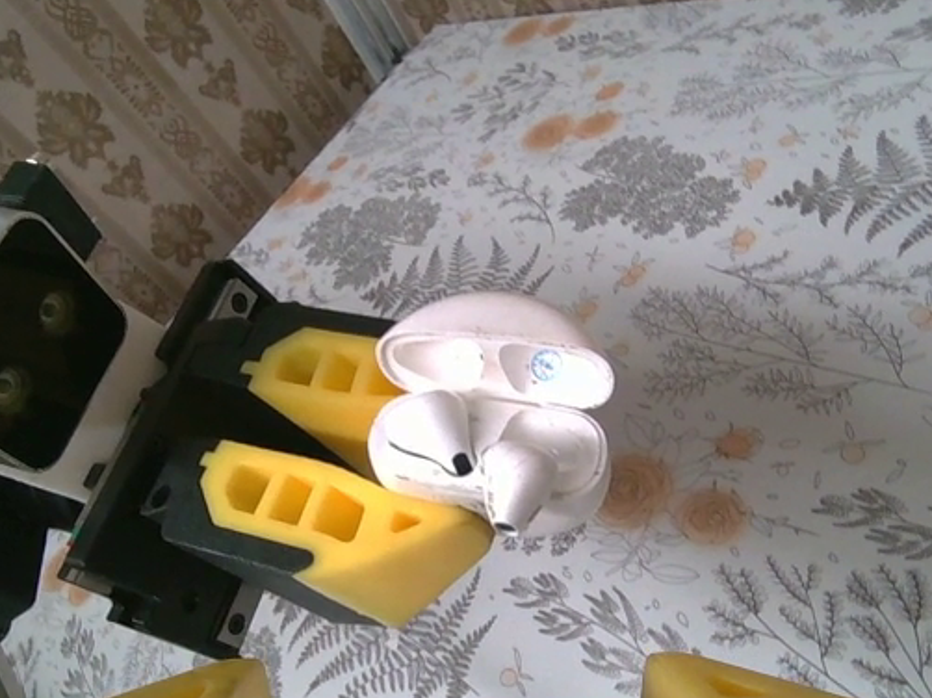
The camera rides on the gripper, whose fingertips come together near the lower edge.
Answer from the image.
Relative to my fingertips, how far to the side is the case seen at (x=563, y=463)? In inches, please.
0.8 in right or so.
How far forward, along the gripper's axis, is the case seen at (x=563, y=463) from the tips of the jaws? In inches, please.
Something like 2.1 in.
